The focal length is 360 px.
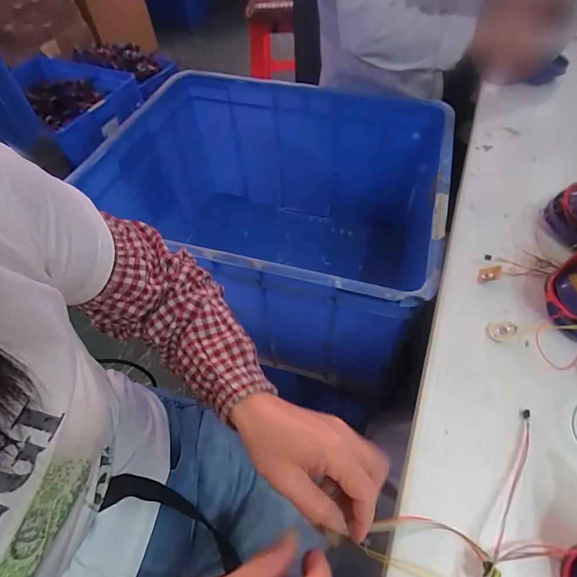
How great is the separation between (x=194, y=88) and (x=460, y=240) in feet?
2.108

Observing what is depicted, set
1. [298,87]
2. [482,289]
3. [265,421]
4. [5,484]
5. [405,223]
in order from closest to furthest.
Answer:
[5,484] → [265,421] → [482,289] → [298,87] → [405,223]

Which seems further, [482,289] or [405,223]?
[405,223]

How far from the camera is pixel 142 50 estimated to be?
1.705m

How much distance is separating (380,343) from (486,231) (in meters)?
0.227

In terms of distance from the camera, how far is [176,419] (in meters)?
0.452

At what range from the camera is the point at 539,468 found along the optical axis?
1.022ft

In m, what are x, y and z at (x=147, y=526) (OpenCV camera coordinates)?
(-0.130, 0.219, 0.340)

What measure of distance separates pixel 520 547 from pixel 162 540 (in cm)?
30.9

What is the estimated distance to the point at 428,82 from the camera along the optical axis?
0.870 meters

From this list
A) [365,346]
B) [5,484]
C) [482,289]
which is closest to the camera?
[5,484]

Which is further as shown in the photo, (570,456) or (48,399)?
(570,456)

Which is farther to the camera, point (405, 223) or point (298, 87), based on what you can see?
point (405, 223)

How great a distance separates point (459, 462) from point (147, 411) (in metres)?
0.328

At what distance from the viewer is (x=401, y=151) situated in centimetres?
78.3

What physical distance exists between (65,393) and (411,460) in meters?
0.279

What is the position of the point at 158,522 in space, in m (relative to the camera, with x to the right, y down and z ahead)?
(-0.124, 0.223, 0.351)

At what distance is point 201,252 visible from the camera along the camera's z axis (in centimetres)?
48.3

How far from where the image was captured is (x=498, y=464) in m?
0.315

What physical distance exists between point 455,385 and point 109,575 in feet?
1.140

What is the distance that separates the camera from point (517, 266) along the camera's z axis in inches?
16.32

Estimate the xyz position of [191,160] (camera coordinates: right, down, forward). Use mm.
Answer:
(-230, -306, 866)

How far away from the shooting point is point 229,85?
2.438 feet
